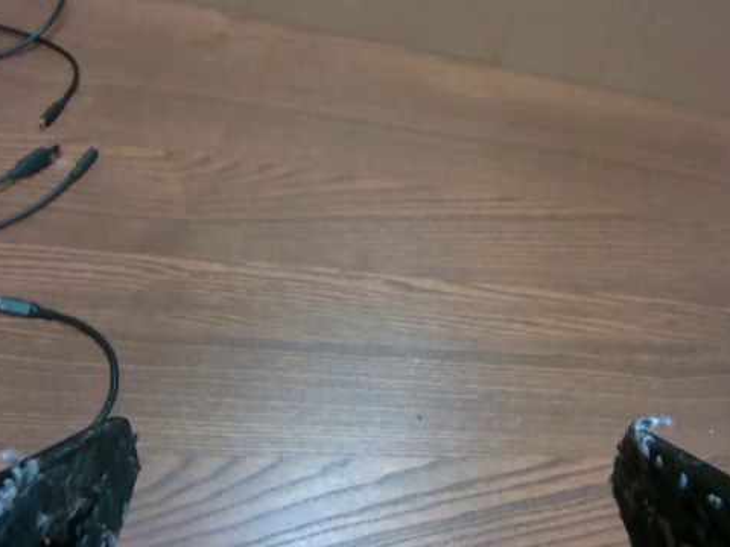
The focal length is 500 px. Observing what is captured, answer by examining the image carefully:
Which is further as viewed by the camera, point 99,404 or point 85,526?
point 99,404

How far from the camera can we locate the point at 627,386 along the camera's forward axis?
450mm

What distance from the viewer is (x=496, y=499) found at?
1.211 feet

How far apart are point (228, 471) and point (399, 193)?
1.019 ft

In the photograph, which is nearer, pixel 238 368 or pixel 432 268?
pixel 238 368

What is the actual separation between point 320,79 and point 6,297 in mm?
393

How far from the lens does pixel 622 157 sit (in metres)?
0.648

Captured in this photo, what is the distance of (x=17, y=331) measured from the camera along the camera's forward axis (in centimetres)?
36.0

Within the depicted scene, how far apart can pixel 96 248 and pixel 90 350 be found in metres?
0.090

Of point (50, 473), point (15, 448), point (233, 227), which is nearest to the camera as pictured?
point (50, 473)

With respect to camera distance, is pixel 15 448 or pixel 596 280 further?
pixel 596 280

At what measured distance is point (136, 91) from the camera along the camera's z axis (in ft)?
1.683

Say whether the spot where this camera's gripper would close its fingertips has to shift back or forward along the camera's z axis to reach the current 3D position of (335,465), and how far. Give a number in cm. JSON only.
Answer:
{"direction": "forward", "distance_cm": 26.3}

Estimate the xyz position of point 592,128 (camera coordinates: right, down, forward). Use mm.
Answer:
(314, -201, 670)

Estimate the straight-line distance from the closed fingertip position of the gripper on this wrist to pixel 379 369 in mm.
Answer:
313

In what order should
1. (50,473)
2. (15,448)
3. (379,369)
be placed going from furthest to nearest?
(379,369) → (15,448) → (50,473)

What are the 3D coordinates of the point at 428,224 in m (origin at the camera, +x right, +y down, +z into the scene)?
(0.065, -0.051, 0.505)

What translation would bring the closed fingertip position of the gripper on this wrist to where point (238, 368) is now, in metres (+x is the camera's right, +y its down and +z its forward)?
(-0.099, 0.039, 0.285)

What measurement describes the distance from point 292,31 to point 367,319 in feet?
1.360

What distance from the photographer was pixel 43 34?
52.9 cm

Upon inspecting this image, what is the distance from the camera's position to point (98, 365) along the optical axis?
1.180ft

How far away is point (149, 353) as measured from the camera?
37.2 centimetres

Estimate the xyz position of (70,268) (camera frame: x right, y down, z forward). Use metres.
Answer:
(-0.231, -0.004, 0.394)

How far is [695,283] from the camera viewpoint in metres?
0.547

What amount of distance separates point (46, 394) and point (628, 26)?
782 mm

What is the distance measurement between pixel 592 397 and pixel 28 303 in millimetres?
465

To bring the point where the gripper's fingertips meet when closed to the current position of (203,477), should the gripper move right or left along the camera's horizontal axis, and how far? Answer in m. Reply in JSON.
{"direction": "left", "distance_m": 0.111}
